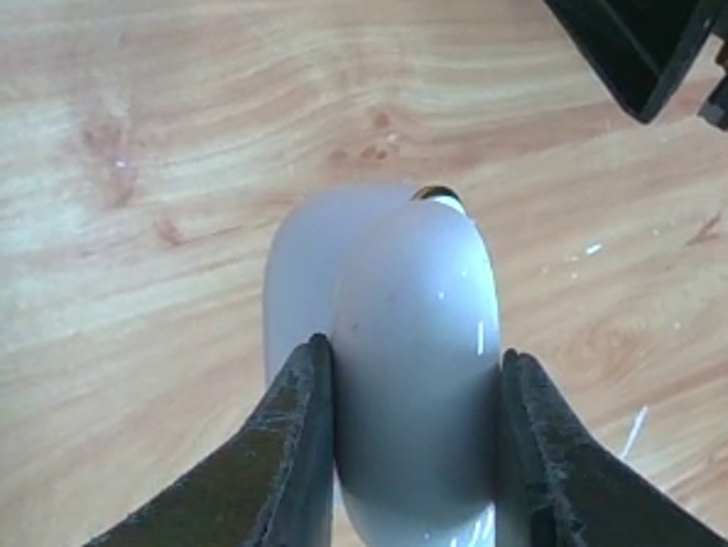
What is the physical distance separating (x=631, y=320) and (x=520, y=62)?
5.55 inches

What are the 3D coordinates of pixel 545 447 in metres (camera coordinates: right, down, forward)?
(0.019, 0.018, 0.108)

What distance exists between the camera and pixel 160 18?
0.286 m

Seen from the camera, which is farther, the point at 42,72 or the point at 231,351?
the point at 231,351

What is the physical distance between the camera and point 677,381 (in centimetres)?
48.9

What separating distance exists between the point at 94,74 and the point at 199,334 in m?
0.086

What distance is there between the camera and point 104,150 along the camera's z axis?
288mm

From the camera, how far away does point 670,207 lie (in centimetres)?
44.4

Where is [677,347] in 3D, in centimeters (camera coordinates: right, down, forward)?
(14.5, 3.4, 48.0)

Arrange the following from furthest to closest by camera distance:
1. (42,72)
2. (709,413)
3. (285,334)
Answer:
(709,413)
(42,72)
(285,334)

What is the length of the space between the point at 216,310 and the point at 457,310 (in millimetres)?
202

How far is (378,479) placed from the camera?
13.8 centimetres

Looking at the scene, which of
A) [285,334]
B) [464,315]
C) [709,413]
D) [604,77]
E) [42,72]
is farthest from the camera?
[709,413]

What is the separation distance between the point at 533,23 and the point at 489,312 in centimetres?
24.9

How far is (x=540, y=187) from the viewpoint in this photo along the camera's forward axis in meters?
0.393

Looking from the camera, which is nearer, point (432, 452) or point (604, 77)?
point (432, 452)

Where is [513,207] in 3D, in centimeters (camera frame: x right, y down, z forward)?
(5.5, -2.4, 38.7)

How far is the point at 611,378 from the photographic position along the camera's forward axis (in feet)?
1.502

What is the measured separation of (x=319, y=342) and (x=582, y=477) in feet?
0.176

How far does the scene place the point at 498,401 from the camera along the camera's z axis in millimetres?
136

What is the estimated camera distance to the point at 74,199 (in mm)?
288

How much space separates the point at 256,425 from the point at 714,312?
0.416 metres

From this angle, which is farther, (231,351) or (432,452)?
(231,351)
